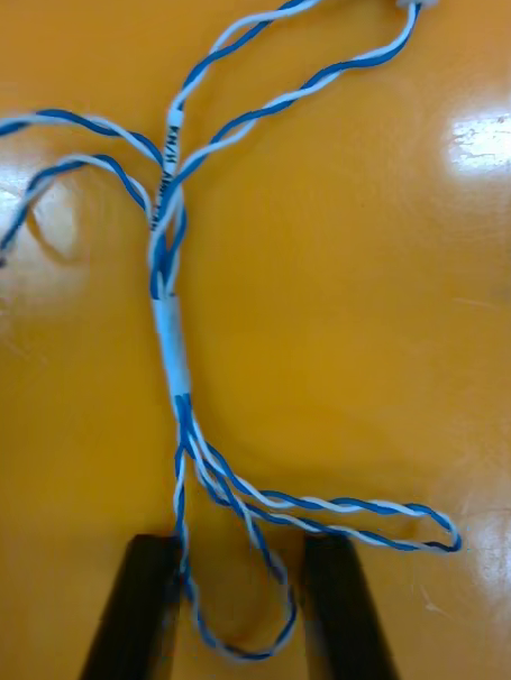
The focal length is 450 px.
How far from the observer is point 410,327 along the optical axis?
0.304 feet

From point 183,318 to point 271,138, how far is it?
1.55 inches

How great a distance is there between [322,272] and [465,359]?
0.119 ft

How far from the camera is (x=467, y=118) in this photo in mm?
84

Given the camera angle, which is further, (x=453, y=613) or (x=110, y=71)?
(x=453, y=613)

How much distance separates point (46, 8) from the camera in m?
0.079

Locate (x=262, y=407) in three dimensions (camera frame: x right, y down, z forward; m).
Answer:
(0.001, 0.015, 0.097)

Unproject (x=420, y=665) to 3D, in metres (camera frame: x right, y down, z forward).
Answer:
(0.041, 0.081, 0.111)

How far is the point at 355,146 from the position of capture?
3.30 inches

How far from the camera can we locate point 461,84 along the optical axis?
0.083 m

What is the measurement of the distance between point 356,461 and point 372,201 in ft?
0.183

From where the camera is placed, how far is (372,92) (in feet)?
0.271

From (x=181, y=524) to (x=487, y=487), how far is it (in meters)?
0.071

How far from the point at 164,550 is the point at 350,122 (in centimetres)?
9.6

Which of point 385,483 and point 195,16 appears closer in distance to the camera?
point 195,16

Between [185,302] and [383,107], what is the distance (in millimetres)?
54

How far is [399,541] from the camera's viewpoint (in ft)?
0.341

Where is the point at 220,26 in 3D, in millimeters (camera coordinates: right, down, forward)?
(-6, -58, 80)

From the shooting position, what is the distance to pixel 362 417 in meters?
0.098

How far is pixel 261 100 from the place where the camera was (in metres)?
0.083

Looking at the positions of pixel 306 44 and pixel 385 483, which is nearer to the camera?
pixel 306 44
